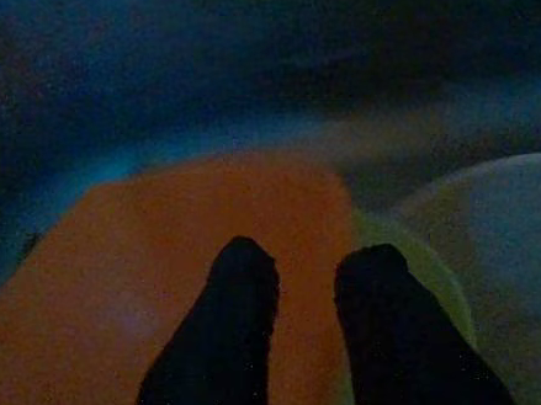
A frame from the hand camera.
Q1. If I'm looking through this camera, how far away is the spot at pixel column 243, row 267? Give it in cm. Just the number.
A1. 8.5

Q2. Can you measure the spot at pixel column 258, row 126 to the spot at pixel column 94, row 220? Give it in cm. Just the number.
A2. 11.4

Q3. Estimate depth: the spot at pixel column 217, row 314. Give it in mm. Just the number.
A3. 72

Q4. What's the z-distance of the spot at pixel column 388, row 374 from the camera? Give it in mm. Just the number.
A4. 66

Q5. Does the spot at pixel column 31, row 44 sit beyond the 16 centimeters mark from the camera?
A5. yep

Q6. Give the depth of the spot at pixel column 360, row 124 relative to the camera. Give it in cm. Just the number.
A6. 30.4

